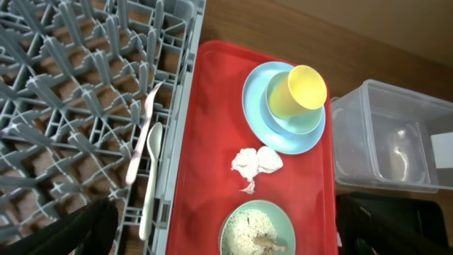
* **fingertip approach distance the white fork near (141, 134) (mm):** 226
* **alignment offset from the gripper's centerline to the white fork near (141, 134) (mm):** left 125 / down 85
